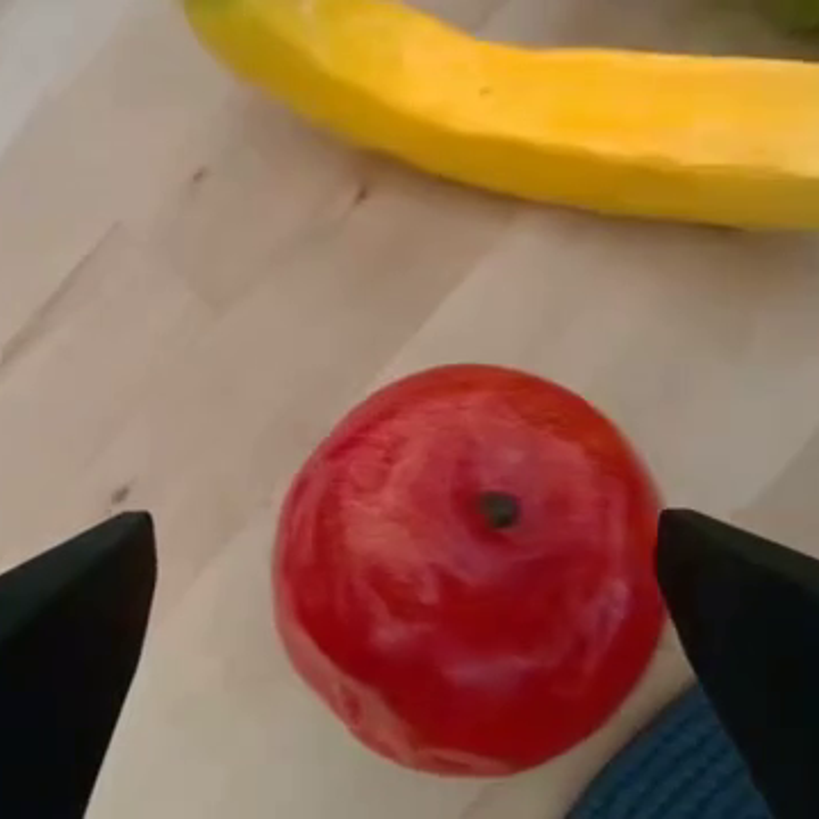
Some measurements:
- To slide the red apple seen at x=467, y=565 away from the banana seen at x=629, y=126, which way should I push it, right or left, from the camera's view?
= left
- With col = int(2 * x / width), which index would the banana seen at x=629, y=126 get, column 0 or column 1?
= column 1
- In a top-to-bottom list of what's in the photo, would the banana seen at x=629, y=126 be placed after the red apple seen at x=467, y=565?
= no
